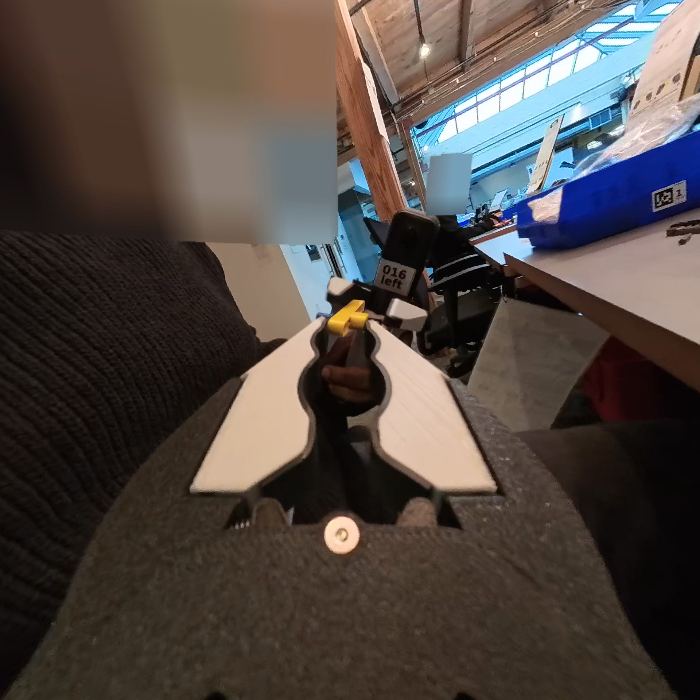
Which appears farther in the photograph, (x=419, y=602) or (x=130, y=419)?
(x=130, y=419)

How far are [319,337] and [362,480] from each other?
0.637ft

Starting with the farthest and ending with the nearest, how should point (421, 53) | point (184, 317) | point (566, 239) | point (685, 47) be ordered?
1. point (421, 53)
2. point (685, 47)
3. point (566, 239)
4. point (184, 317)

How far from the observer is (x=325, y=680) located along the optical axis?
0.124 ft

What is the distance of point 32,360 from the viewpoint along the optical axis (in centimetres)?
14.0

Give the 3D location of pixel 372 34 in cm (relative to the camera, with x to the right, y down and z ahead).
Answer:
(25.9, -370.6, 344.5)

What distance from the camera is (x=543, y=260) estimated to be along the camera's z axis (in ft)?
1.629

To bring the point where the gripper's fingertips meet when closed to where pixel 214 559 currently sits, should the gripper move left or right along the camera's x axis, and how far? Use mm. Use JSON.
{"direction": "left", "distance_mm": 23}

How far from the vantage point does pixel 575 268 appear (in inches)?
15.10

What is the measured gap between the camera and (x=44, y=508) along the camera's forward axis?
127 millimetres

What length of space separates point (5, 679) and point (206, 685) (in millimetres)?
148

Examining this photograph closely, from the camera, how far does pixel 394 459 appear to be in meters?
0.070

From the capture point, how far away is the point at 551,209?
20.36 inches

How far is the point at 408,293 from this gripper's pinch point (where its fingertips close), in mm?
170

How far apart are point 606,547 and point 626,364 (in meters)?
0.953

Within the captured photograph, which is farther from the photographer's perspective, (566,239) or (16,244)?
(566,239)

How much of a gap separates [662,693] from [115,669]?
73 mm

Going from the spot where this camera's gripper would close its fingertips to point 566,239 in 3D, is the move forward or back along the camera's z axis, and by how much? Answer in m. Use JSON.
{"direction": "forward", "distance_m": 0.332}

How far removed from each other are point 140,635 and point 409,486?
0.169 feet

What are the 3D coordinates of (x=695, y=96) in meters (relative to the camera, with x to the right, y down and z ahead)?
(0.453, -0.332, 0.385)

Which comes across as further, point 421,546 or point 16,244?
point 16,244

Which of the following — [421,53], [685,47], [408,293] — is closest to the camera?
[408,293]

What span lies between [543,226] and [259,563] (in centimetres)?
65.2

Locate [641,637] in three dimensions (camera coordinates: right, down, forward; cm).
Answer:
(22.8, 22.5, 23.0)

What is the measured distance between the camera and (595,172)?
43.7cm

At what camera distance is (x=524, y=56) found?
468.8 cm

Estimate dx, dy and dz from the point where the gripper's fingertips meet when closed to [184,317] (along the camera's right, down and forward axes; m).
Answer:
(-0.124, -0.010, 0.068)
